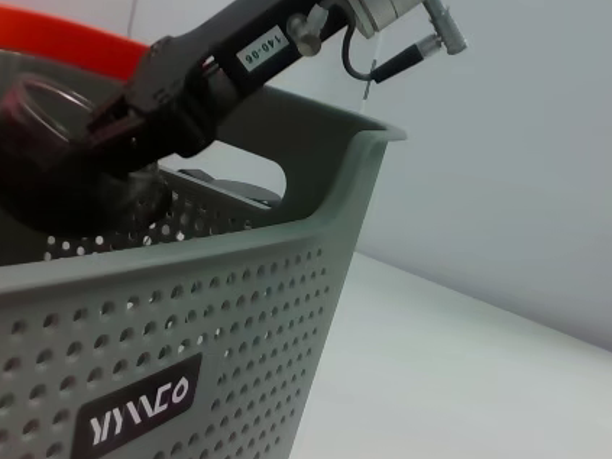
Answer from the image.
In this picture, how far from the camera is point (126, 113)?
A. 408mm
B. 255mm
A.
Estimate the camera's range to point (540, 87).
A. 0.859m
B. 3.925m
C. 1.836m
A.
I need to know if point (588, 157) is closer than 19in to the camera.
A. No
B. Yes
A.
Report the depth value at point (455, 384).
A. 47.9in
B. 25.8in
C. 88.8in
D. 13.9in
B.
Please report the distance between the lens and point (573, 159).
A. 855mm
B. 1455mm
A.
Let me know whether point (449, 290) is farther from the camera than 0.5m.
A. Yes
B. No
A.
